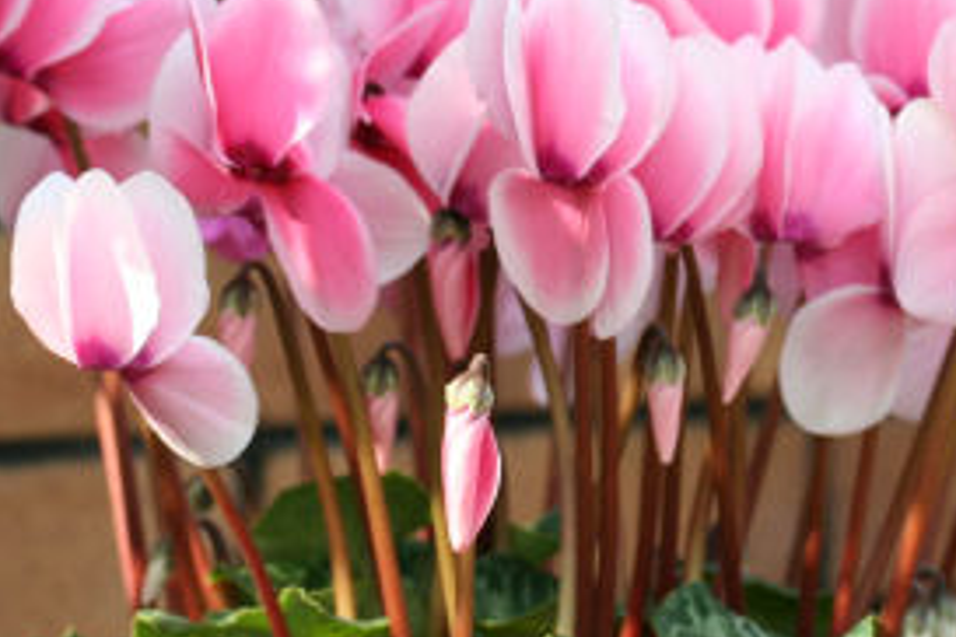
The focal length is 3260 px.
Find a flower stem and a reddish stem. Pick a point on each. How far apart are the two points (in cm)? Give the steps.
Flower stem: at (940, 435), depth ≈ 70.1 cm
Reddish stem: at (120, 484), depth ≈ 74.0 cm
Difference across the image ≈ 18.3 cm
Depth difference = 74.0 - 70.1 = 3.9 cm
Straight-line distance = √(difference across the image² + depth difference²) = √(18.3² + 3.9²) = 18.7 cm
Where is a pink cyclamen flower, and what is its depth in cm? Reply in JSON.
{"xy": [572, 131], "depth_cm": 64.2}
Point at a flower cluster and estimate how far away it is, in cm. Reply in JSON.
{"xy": [621, 176], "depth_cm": 65.5}
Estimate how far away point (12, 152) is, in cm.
76.4
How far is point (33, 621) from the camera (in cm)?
103.5
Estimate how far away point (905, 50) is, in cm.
73.8
